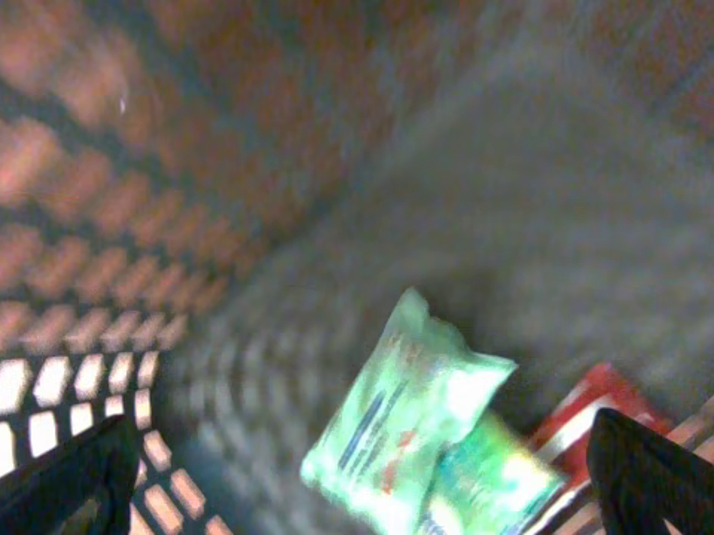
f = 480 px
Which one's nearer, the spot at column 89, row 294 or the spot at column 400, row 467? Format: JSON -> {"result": "spot at column 89, row 294"}
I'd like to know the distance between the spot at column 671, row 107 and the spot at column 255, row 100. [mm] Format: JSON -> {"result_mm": 233}
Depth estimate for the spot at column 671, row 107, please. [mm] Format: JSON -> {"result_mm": 268}
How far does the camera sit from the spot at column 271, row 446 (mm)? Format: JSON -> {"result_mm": 312}
